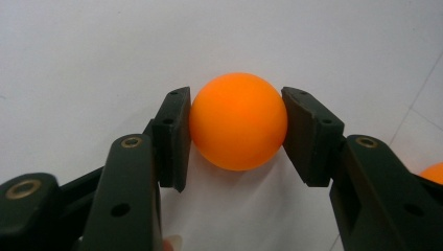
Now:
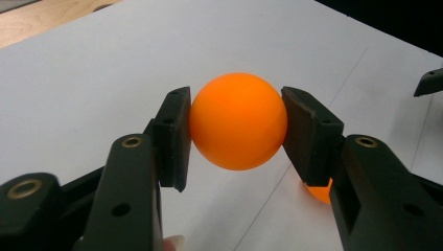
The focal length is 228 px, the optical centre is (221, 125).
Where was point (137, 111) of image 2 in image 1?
[113, 64]
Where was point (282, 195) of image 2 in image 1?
hidden
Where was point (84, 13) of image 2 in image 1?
out of view
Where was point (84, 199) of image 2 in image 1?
on the gripper
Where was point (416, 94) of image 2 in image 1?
out of view
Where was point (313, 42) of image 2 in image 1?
out of view
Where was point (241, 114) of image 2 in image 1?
moved
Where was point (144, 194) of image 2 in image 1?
on the gripper
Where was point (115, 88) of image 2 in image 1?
[76, 22]
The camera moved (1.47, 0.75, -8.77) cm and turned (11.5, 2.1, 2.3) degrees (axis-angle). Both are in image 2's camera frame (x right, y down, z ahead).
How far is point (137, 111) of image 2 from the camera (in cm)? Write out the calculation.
Same point in image 1: (113, 64)
Lens distortion: small
Corrected for the turn = (113, 64) rotated by (-11.5, -2.1, -2.3) degrees = (105, 115)
Disparity in x = 105 - 137 = -32 px
Pixels from centre = 105 - 221 = -116 px
Depth = (focal length * move right - pixels from centre * move ahead) / disparity = (228 * 1.47 - (-116) * (-8.77)) / (-32) = (335.16 - 1017.32) / (-32) = -682.16 / (-32) = 21.3 cm
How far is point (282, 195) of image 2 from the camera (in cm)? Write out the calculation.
Same point in image 1: hidden, so can't triangulate
Depth by eye ≈ 18.4 cm
